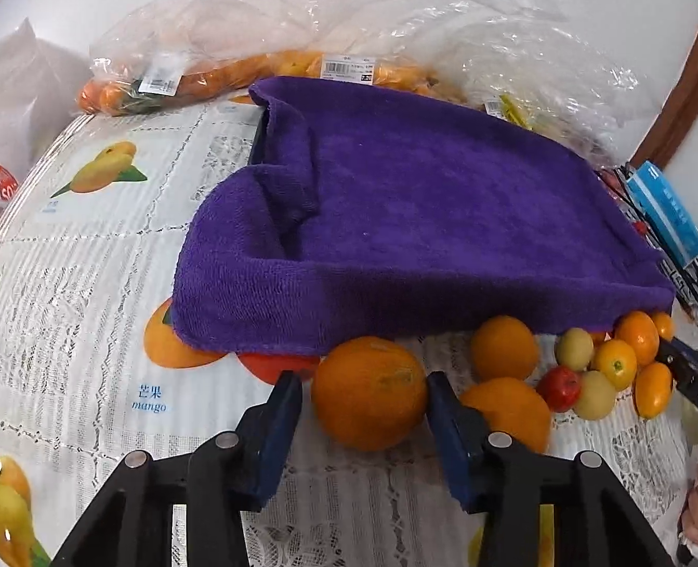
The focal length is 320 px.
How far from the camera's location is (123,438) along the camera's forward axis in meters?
0.094

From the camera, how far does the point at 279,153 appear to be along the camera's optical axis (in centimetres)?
18.1

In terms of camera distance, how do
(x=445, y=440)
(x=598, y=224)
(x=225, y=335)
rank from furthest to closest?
(x=598, y=224) > (x=225, y=335) > (x=445, y=440)

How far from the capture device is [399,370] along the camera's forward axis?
0.102 meters

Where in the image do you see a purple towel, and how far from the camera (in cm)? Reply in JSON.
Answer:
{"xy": [420, 227], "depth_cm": 18.5}

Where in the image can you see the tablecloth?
(82, 301)

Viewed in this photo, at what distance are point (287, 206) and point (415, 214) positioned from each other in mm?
80

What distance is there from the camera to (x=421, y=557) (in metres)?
0.087

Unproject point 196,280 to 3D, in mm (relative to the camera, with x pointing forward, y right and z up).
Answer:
(114, -59, 1)

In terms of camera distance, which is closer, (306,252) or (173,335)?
(173,335)

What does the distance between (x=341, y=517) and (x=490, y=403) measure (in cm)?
6.8

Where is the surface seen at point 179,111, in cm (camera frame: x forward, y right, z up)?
(23.2, -15.6, 15.8)

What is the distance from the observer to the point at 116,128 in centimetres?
21.1

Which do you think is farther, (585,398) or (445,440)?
(585,398)

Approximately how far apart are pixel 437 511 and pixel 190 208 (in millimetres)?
197

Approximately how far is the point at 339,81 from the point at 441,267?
7.08 inches

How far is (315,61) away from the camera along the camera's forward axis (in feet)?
0.894

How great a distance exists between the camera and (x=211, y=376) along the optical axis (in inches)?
4.66

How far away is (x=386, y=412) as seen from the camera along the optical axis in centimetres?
9.5

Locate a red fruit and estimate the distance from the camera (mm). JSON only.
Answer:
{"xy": [557, 386], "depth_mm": 126}
